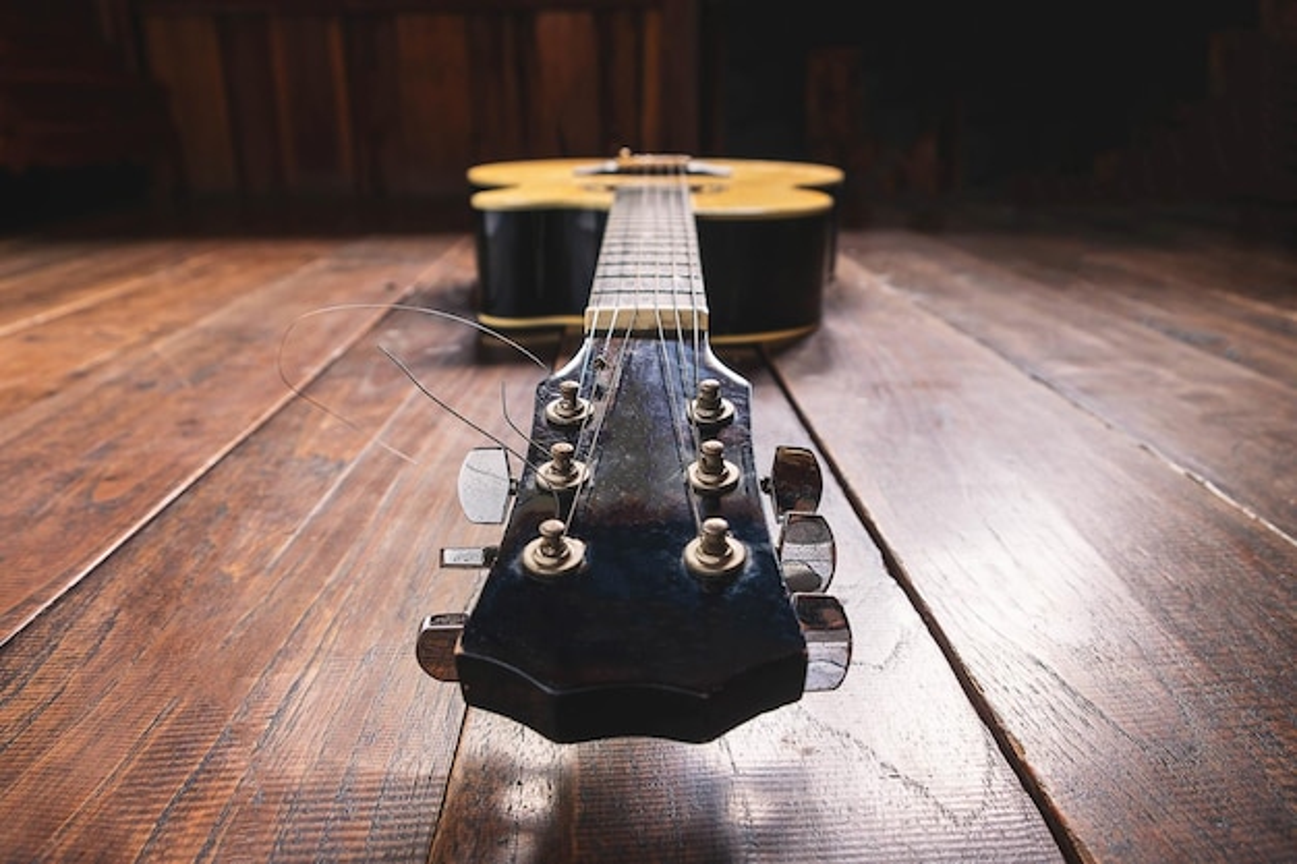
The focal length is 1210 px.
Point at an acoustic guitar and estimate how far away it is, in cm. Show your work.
Position in the image: (645, 485)
Endpoints: (637, 734), (657, 158)
Span in the image = sqrt((657 - 637)**2 + (734 - 158)**2) = 576 px
Actual span ~ 24.0 cm
Distance = focal length * actual span / span in the image = 1210 * 24.0 / 576 = 50.4 cm
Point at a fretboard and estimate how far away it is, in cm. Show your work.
Position in the image: (649, 264)
Endpoints: (641, 332), (657, 181)
Span in the image = sqrt((657 - 641)**2 + (332 - 181)**2) = 152 px
Actual span ~ 10.3 cm
Distance = focal length * actual span / span in the image = 1210 * 10.3 / 152 = 82.0 cm
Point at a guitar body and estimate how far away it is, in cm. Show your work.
Position in the image: (730, 226)
Endpoints: (477, 239), (833, 247)
Span in the image = sqrt((833 - 477)**2 + (247 - 239)**2) = 356 px
Actual span ~ 34.3 cm
Distance = focal length * actual span / span in the image = 1210 * 34.3 / 356 = 116.6 cm
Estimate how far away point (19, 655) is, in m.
0.63
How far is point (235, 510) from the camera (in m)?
0.77
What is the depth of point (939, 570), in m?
0.70
